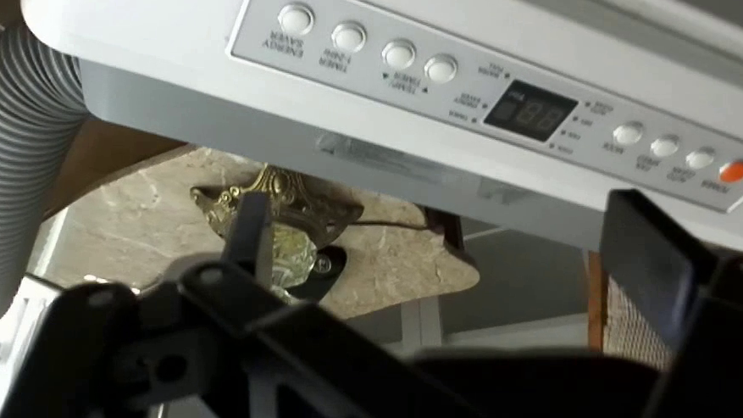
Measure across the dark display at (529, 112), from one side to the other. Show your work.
Real size ≈ 2.7 cm
Edge pixels: (522, 135), (539, 87)
Size in the image = √((539 - 522)² + (135 - 87)²) = 51 px
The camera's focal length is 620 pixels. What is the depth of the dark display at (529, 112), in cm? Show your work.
Distance from the camera = focal length × real size / size in the image = 620 × 2.7 / 51 = 32.8 cm
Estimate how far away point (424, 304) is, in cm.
163.3
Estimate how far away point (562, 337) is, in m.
1.443
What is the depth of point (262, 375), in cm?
9.3
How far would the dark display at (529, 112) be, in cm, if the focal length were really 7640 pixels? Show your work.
Distance from the camera = focal length × real size / size in the image = 7640 × 2.7 / 51 = 404.5 cm
